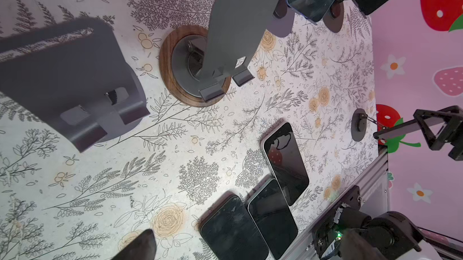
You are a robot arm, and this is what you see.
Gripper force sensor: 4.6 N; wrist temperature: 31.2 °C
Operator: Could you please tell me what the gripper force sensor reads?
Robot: 4.6 N
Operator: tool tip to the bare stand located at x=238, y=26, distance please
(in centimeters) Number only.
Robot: 14.0
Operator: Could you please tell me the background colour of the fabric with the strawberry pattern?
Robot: Bright pink
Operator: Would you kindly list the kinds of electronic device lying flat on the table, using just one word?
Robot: Phones
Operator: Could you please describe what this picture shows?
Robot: Several phones and device stands sit on a table with a floral covering, beside a patterned fabric, with part of a dark gripper visible at the lower right.
